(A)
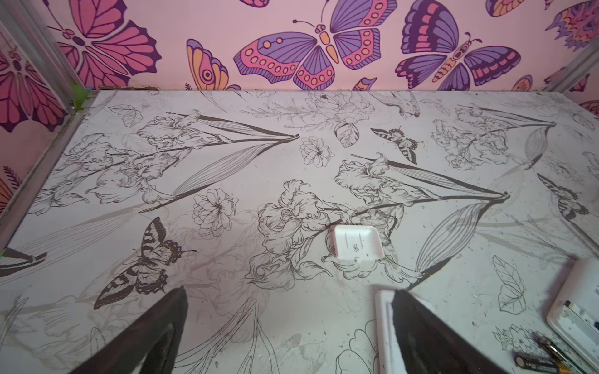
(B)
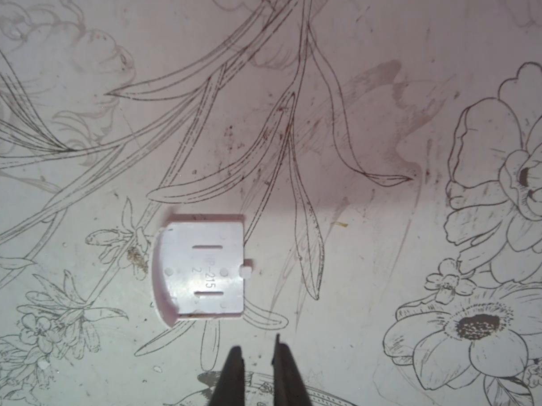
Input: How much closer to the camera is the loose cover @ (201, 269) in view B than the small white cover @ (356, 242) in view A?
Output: 10.6cm
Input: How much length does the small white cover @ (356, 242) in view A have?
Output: 6.1cm
